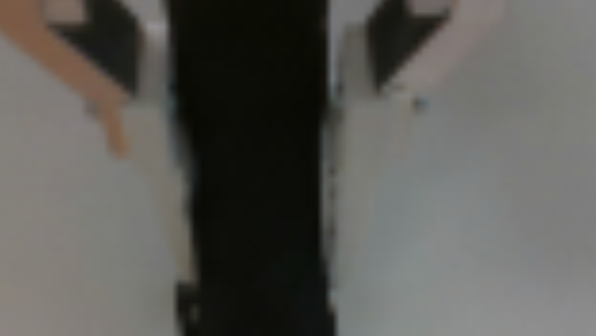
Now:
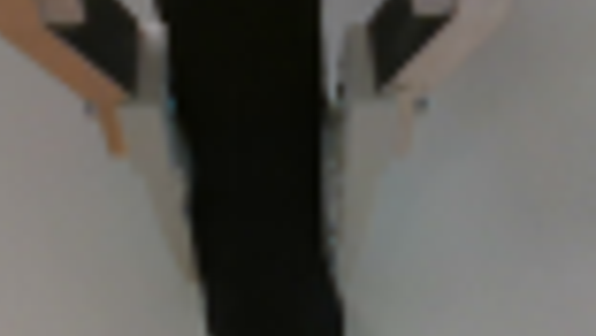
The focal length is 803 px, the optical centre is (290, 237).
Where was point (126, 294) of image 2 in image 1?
out of view
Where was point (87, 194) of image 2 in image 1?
out of view
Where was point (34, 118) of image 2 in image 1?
out of view
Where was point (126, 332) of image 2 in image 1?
out of view
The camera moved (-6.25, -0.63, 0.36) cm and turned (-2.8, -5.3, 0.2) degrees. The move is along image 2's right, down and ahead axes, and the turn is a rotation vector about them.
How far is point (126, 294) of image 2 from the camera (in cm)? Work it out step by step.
In image 1: out of view, so can't triangulate
Depth ≈ 25.8 cm
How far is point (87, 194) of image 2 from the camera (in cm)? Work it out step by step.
In image 1: out of view, so can't triangulate
Depth ≈ 23.7 cm
